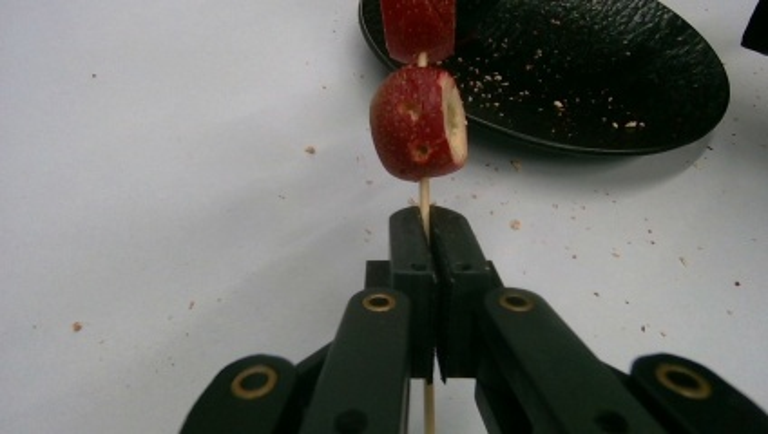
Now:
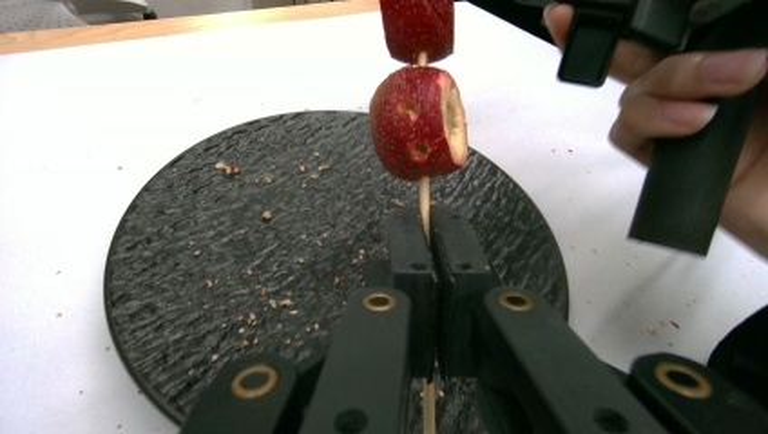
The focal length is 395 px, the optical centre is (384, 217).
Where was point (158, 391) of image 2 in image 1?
hidden
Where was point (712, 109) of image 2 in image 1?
out of view
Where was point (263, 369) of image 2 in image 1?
on the gripper
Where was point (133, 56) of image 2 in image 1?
out of view
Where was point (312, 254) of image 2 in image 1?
[501, 51]
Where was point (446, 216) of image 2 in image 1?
on the gripper
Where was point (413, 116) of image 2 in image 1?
moved
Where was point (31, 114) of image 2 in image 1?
out of view
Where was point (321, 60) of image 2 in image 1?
out of view
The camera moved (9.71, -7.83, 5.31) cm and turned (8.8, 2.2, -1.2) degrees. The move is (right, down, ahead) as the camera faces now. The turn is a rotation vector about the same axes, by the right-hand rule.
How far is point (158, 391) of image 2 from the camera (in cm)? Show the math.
Match in image 1: hidden, so can't triangulate
Estimated depth: about 12.8 cm
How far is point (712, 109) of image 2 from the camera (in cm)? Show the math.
Match in image 1: out of view, so can't triangulate
Estimated depth: about 12.4 cm
